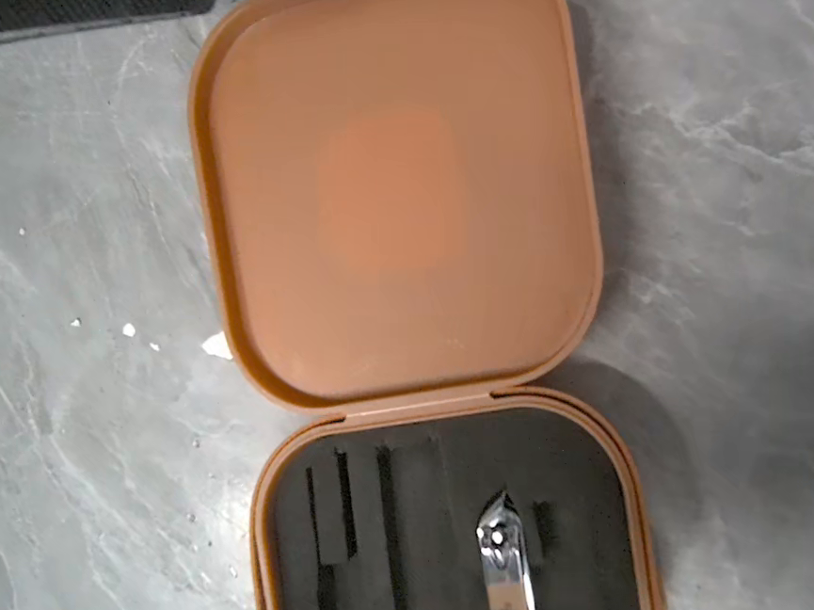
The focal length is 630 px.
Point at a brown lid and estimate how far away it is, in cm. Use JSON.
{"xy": [385, 105], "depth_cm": 17.3}
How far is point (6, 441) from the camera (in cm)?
22.6
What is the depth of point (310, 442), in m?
0.179
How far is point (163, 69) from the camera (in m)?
0.207
